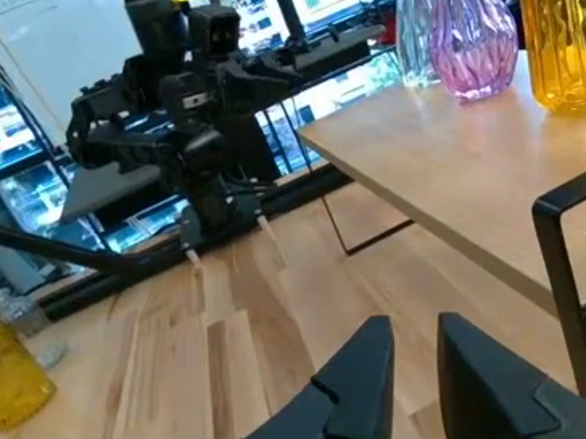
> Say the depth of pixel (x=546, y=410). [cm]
6.0
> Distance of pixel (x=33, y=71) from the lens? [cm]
318.6
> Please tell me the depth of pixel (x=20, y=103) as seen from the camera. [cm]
326.7
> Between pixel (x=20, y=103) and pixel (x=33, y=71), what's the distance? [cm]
21.5
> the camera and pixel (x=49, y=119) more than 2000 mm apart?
Yes
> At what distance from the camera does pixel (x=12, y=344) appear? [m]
0.540
